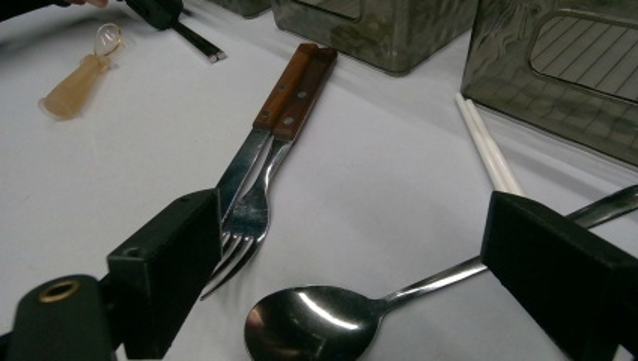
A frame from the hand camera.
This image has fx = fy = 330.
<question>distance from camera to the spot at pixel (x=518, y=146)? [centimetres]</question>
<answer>17.4</answer>
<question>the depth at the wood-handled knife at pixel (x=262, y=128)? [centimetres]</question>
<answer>20.0</answer>
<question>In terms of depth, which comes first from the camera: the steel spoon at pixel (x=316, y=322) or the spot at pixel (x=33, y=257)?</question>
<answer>steel spoon at pixel (x=316, y=322)</answer>
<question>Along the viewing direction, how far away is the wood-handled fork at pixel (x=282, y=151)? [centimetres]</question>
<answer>19.0</answer>
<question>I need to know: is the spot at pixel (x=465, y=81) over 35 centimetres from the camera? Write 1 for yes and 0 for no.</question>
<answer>0</answer>
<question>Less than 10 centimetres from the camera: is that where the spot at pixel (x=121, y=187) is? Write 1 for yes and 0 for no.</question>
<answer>0</answer>
